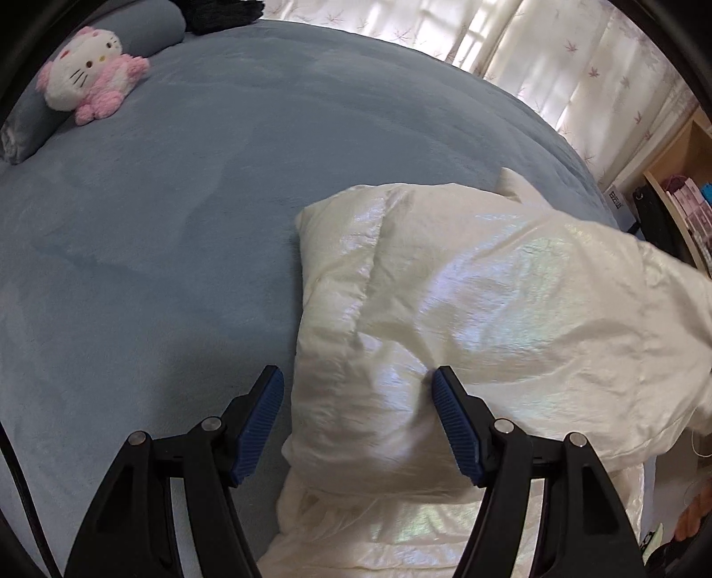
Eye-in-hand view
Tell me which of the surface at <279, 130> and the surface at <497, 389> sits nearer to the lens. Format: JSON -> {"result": "surface at <497, 389>"}
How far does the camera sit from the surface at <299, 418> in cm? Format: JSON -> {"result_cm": 11.8}
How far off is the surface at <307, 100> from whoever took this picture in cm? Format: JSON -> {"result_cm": 30.1}
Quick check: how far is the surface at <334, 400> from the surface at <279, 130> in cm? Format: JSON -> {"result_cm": 28.8}
